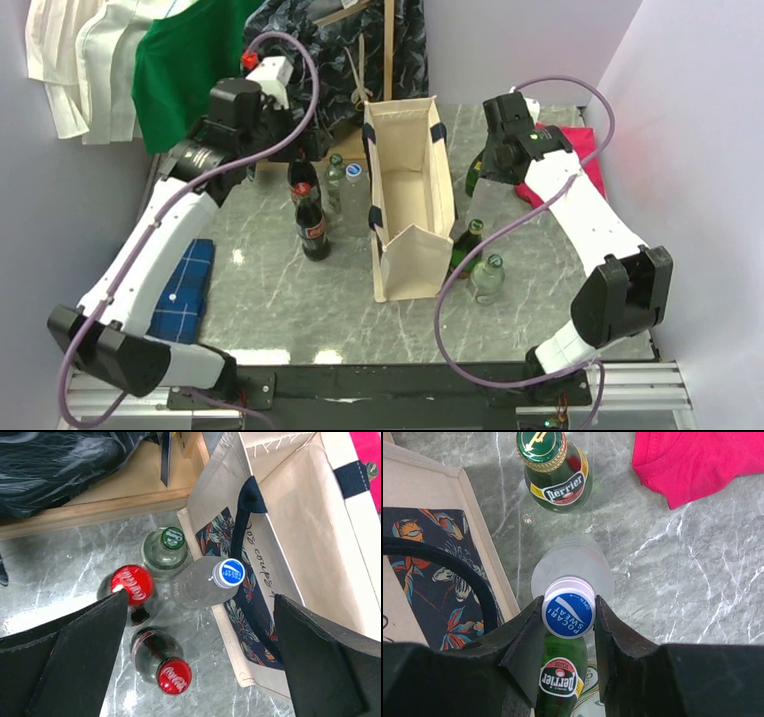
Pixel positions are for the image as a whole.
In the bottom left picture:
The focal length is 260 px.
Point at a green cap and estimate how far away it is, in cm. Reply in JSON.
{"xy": [173, 537], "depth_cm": 29.7}
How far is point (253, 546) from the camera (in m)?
0.318
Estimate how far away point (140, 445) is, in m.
0.477
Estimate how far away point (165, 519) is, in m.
0.476
